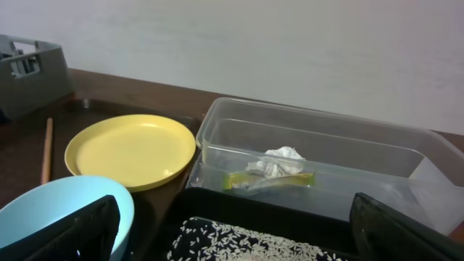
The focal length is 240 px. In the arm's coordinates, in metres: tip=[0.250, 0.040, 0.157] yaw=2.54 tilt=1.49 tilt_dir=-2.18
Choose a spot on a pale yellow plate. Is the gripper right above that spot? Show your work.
Pale yellow plate: at (134, 148)
Where the gripper would land: below the image
Gap right in the image ≈ -0.142 m
Gap up in the image ≈ 0.247 m
Image right, in the arm's axes = (cos(yaw), sin(yaw)) = (cos(2.54), sin(2.54)) = (-0.824, 0.566)
Image up, in the arm's axes = (-sin(yaw), cos(yaw)) = (-0.566, -0.824)
Move = gap right · image right + gap up · image up = -0.142 · (-0.824, 0.566) + 0.247 · (-0.566, -0.824) = (-0.023, -0.284) m
Goal = tip + move = (0.250, 0.040) + (-0.023, -0.284) = (0.227, -0.244) m
Distance to move = √((-0.023)² + (-0.284)²) = 0.285 m
Lined up (within 0.02 m)? 0.285 ≥ 0.02, so no
